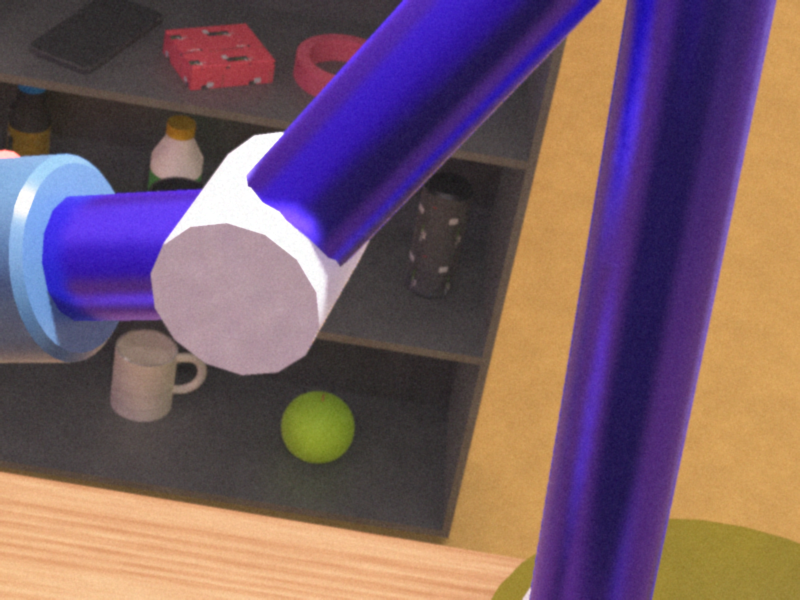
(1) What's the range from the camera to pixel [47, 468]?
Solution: 2.283 meters.
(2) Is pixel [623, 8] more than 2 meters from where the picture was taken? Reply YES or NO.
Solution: YES.
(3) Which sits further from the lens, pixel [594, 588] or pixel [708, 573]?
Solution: Pixel [708, 573].
